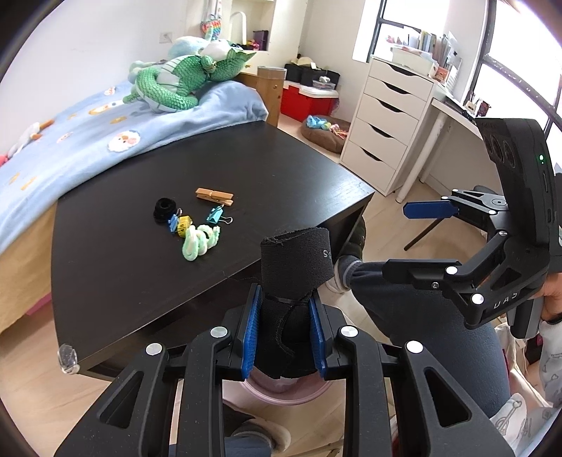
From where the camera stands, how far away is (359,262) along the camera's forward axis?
57.5cm

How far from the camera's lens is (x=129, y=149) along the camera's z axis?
366 millimetres

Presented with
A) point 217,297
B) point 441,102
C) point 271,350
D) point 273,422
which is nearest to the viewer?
point 271,350

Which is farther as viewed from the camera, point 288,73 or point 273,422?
point 288,73

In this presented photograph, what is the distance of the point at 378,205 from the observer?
40.07 inches

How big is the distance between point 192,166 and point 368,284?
1.374 feet

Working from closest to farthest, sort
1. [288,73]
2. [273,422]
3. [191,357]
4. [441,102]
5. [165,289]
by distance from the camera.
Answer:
[191,357] < [165,289] < [273,422] < [441,102] < [288,73]

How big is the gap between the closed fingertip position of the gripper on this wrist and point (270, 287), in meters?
0.029

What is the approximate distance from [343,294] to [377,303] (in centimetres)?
32.6

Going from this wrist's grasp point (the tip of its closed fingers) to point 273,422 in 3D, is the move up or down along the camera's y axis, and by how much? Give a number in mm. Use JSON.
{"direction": "down", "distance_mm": 432}

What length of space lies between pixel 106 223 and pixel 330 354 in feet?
1.189

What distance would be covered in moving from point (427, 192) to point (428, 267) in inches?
57.53

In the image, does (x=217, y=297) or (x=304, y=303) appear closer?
(x=304, y=303)

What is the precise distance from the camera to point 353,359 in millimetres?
65

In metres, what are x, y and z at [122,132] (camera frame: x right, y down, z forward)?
(-0.400, -0.263, 0.377)

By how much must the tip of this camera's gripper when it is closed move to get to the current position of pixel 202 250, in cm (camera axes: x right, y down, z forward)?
(-9.5, -2.0, 11.3)

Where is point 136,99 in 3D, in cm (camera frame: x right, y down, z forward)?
(-45.8, -43.1, 45.2)

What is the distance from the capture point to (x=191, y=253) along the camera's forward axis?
237 mm

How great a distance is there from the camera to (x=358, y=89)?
1353 mm

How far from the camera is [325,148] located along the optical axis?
1.302 meters

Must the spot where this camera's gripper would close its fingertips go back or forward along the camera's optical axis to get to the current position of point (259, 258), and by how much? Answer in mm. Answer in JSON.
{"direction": "forward", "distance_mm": 135}

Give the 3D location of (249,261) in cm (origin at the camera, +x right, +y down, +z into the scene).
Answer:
(-4.1, 2.9, 26.0)

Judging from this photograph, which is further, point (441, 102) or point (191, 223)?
point (441, 102)

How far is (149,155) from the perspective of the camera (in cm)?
39.2

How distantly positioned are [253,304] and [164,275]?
0.183 meters

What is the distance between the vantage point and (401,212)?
1012 millimetres

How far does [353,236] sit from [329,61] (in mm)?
1631
